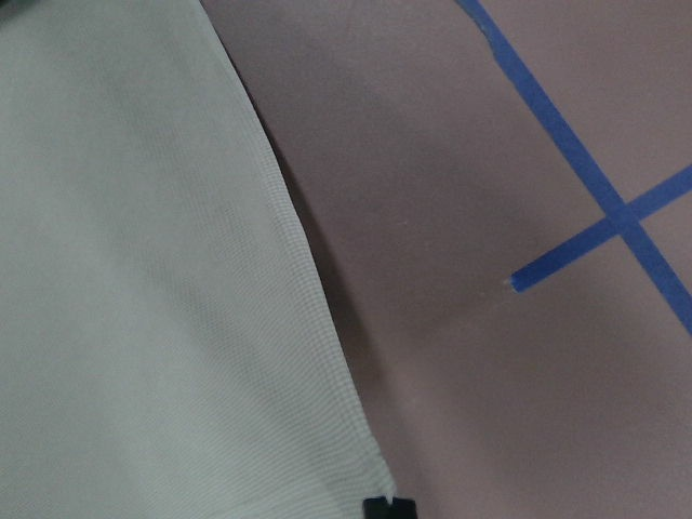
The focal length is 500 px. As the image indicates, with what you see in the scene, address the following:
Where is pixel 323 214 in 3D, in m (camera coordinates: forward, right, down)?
(0.271, -0.013, -0.024)

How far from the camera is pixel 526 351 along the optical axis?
0.245 meters

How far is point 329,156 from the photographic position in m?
0.272

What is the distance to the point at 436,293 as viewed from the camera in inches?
10.09

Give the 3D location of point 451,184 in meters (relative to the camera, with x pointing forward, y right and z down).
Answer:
(0.256, 0.053, -0.038)

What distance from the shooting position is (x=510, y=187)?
24.9 cm

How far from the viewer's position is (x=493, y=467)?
246 mm

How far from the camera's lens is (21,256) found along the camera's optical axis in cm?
30.9

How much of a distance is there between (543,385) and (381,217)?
0.379 ft

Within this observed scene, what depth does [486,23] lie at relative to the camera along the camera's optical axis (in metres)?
0.254

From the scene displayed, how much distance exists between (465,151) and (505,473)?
16.1 cm

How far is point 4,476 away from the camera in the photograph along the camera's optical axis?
0.924 ft

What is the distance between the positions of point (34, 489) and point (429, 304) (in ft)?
0.793

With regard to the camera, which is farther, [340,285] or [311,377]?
[340,285]

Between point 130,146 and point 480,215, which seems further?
point 130,146

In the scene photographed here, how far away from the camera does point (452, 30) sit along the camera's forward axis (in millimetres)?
258

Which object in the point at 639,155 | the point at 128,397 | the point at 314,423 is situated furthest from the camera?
the point at 128,397

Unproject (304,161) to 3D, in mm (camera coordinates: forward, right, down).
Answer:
(275, -24, -53)

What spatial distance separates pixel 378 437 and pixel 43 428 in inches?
7.56

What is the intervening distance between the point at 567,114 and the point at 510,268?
80 millimetres

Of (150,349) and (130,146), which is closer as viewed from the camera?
(150,349)

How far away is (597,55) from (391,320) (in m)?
0.164

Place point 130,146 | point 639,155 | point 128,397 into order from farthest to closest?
1. point 130,146
2. point 128,397
3. point 639,155
